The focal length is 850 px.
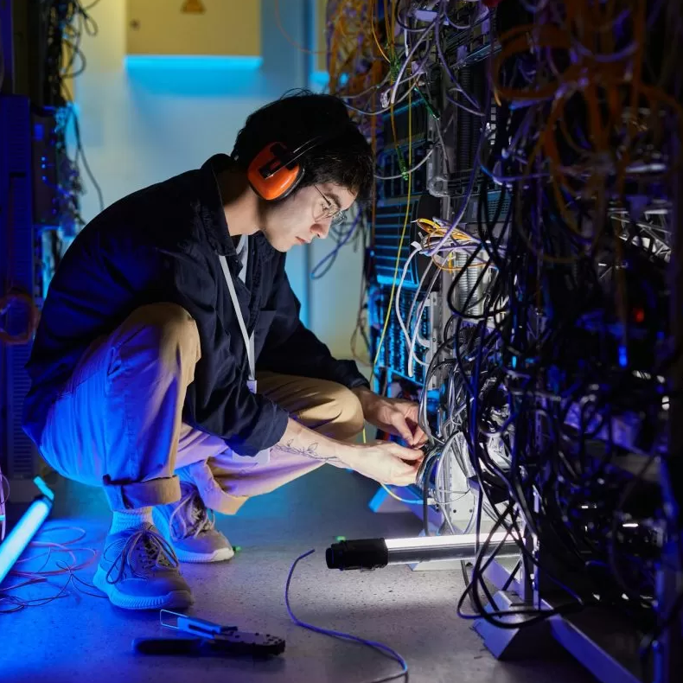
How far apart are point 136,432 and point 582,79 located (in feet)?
3.43

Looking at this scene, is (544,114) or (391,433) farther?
(391,433)

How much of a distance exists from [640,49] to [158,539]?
1303mm

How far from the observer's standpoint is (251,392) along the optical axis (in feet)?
5.92

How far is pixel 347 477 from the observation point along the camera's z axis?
2.64m

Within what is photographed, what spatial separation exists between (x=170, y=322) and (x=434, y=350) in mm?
609

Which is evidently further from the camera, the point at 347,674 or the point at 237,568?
the point at 237,568

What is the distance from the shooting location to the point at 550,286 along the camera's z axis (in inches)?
50.9

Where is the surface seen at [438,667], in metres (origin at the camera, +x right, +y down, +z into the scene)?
(0.16, 0.55, 1.43)

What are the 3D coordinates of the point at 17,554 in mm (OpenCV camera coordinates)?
(-707, 465, 1854)

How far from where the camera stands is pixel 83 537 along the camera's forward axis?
6.82ft

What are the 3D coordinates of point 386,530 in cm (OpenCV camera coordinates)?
(11, 47, 212)

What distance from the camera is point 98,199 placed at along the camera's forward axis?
369cm

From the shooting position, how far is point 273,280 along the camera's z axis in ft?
7.08

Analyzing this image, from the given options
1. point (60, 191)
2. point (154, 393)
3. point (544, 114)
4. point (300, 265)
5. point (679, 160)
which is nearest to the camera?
point (679, 160)

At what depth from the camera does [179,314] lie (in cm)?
168

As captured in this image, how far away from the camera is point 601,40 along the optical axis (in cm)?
113

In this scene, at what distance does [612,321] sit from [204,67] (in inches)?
114

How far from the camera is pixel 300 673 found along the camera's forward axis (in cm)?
141

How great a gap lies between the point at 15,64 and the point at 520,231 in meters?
1.79

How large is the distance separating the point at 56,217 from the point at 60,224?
0.07 m

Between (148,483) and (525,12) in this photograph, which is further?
(148,483)

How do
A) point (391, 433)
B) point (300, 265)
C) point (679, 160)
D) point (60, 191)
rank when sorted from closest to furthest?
point (679, 160) < point (391, 433) < point (60, 191) < point (300, 265)
